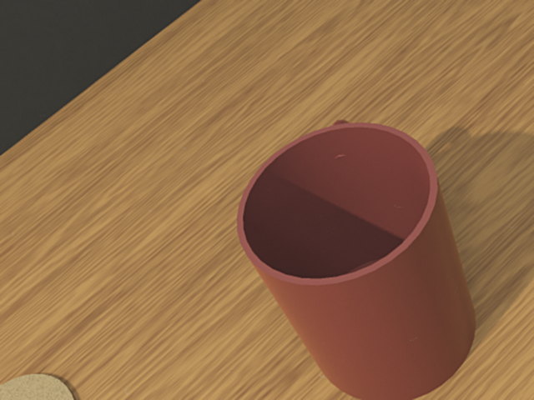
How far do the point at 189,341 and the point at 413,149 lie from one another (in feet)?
0.63

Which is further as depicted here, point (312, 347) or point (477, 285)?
point (477, 285)

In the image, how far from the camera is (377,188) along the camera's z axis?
368 mm

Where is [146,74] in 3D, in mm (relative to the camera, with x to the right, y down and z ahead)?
(-107, -112, 637)

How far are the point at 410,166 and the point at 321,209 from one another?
6.1cm

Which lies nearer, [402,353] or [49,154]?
[402,353]

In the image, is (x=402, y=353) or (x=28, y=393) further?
(x=28, y=393)

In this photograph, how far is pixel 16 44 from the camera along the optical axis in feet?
1.97

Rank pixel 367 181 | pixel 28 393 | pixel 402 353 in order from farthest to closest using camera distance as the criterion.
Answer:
pixel 28 393 > pixel 367 181 > pixel 402 353

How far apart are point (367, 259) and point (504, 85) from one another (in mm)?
160

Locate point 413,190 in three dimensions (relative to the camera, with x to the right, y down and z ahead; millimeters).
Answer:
(72, -5, 351)

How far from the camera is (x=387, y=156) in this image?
1.124 feet

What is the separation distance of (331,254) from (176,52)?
31.4cm

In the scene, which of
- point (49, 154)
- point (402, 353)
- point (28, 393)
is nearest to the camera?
point (402, 353)

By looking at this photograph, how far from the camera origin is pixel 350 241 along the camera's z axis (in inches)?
15.78

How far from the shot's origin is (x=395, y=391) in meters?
0.35

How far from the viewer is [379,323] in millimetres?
306

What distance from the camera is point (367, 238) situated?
1.318ft

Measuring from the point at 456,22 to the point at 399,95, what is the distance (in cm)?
8.0

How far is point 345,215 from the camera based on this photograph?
38.5 centimetres

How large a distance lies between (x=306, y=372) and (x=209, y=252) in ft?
0.39

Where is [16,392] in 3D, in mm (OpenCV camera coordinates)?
(-157, 121, 449)

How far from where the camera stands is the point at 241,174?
0.51 m
